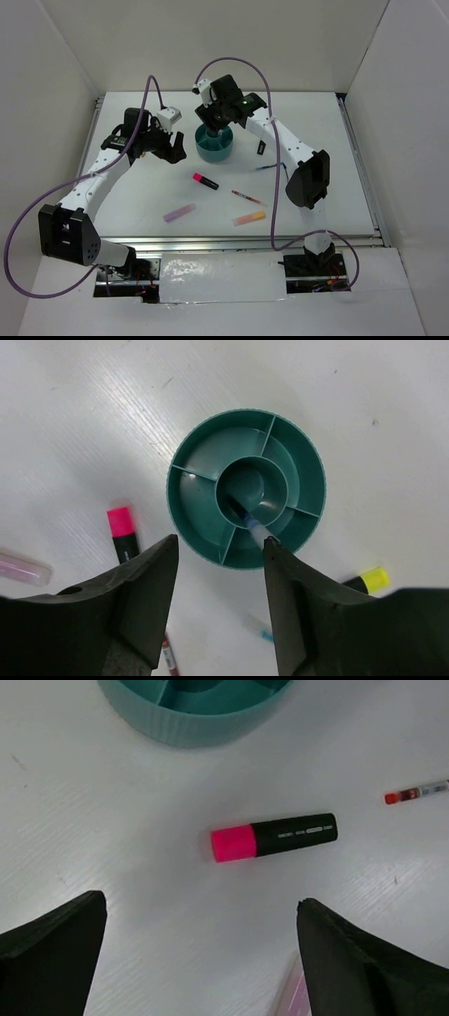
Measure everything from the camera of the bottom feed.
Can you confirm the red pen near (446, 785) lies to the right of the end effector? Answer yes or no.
Yes
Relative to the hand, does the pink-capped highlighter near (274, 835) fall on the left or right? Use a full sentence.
Measured against the claw, the pink-capped highlighter near (274, 835) lies right.
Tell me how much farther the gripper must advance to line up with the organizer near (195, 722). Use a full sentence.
Moving straight along its axis, the tool tip reaches the level of the organizer near (195, 722) after 13.7 cm.
